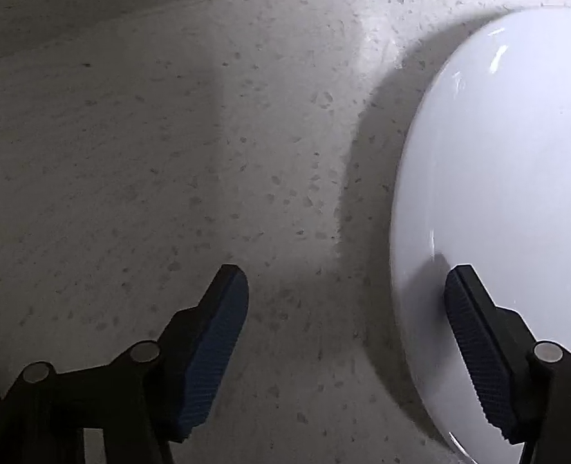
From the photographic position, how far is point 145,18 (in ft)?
0.447

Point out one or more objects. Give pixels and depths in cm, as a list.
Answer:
- bare speckled countertop (133, 147): 12.9 cm

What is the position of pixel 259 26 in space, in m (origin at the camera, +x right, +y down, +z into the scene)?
(-0.012, -0.076, 0.135)

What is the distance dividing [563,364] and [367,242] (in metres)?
0.071

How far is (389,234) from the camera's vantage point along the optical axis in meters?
0.122

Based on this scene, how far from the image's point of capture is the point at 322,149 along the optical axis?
0.127 metres

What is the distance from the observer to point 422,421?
111mm

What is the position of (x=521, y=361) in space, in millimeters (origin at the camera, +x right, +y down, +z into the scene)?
(46, 28, 67)

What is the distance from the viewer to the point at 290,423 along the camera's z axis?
4.48 inches

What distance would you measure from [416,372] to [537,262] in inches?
2.28

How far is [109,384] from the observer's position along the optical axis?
0.234 feet

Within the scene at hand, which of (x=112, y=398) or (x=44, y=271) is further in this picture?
(x=44, y=271)

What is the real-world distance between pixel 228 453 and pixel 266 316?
0.048 m

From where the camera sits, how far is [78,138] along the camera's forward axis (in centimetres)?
13.1

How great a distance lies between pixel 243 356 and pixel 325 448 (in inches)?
1.54

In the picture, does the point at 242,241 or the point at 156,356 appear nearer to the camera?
the point at 156,356

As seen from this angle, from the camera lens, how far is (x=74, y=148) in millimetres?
130

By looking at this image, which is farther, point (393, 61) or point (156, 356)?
point (393, 61)
